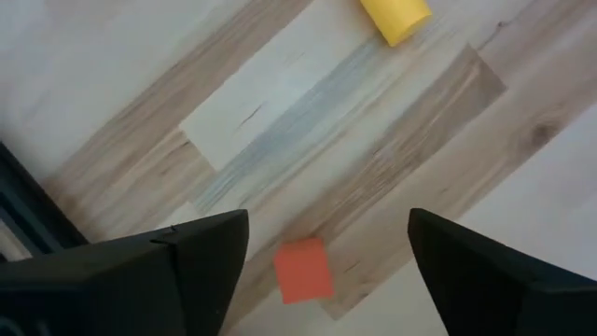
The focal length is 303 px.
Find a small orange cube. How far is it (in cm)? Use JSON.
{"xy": [303, 269], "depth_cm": 18.0}
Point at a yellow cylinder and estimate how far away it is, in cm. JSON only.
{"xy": [397, 18], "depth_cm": 17.6}
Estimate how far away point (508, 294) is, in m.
0.062
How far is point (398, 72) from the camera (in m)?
0.202
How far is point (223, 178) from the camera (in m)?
0.211
